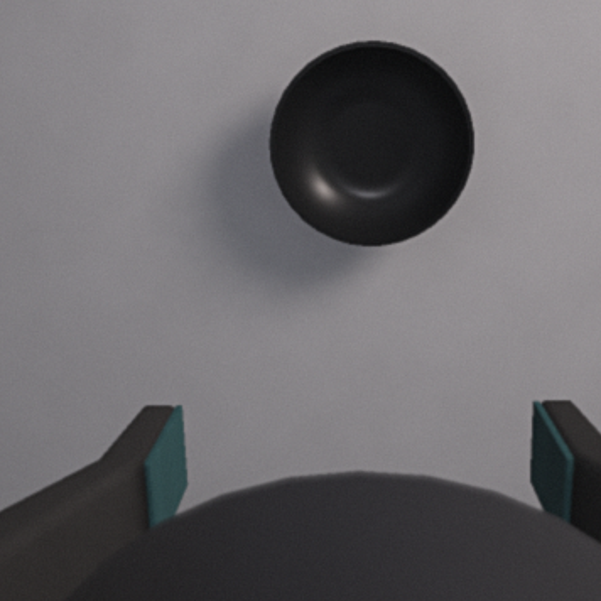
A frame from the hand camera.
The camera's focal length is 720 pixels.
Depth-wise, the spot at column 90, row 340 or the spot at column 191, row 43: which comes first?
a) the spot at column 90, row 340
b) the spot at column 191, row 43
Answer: b) the spot at column 191, row 43
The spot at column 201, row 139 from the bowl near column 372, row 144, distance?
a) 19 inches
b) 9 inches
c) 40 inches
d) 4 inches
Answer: d) 4 inches
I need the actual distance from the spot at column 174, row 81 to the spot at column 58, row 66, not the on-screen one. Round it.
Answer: 3 inches
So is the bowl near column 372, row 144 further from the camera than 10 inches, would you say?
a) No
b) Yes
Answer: b) Yes
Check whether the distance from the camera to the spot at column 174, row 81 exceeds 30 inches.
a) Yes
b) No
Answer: b) No
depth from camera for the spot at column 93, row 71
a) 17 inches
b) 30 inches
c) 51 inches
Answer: a) 17 inches
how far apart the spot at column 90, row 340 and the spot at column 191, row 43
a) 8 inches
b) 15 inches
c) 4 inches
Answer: a) 8 inches
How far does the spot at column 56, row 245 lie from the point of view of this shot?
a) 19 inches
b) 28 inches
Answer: a) 19 inches
